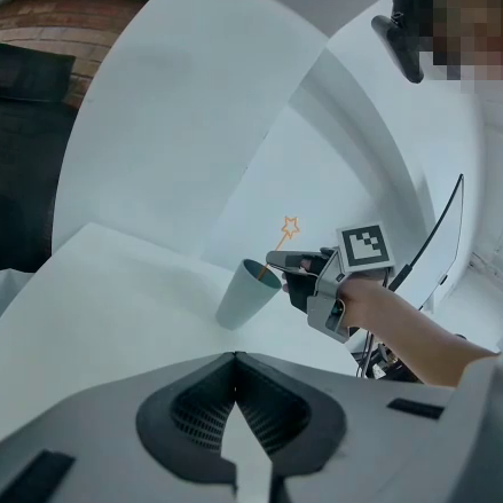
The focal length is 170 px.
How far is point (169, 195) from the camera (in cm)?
36.3
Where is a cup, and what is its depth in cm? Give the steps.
Pixel: (245, 295)
Edges: (227, 287), (264, 306)
Apparent span = sqrt((264 - 227)**2 + (306 - 287)**2) = 42 px
Real span ~ 6.7 cm
Distance = focal length * real span / apparent span = 170 * 6.7 / 42 = 27.1 cm
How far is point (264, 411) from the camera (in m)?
0.07
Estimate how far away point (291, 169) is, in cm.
54.8
